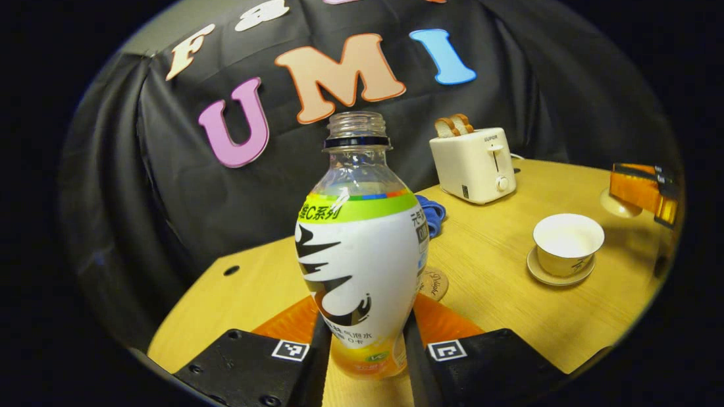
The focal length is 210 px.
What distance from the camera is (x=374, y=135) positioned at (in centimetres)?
9.3

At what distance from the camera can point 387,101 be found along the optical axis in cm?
66.0

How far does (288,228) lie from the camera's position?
0.79 m

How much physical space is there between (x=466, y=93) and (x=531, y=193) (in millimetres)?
514

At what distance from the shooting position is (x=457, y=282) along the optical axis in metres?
0.24

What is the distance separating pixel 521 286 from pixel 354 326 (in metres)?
0.22

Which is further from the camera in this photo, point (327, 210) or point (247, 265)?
point (247, 265)

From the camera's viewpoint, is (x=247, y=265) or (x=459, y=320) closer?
(x=459, y=320)

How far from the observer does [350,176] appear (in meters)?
0.09

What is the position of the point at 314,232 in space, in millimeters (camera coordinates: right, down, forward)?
(-19, 13, 81)

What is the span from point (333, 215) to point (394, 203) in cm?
2.5

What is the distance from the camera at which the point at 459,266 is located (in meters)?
0.28

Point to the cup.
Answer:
(567, 244)

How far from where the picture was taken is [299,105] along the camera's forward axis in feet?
2.10

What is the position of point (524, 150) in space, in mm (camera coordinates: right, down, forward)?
(703, -260, 691)

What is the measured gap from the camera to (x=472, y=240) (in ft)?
1.06

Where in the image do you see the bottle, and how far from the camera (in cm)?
(361, 262), 7.7 cm

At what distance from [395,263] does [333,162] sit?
58 mm

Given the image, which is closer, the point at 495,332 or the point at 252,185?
the point at 495,332
